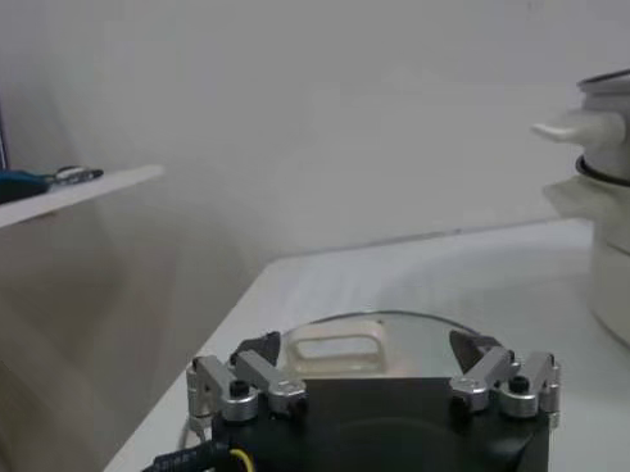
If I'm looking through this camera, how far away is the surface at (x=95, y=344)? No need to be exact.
About 92 centimeters
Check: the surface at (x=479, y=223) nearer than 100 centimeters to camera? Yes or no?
Yes
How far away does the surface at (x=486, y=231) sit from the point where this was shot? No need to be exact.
About 67 centimeters
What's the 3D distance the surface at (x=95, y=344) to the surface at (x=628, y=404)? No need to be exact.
About 95 centimeters
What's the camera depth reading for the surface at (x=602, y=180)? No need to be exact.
About 31 centimeters
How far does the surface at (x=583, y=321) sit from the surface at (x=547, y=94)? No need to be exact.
About 38 centimeters
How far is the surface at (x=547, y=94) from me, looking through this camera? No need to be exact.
About 61 centimeters
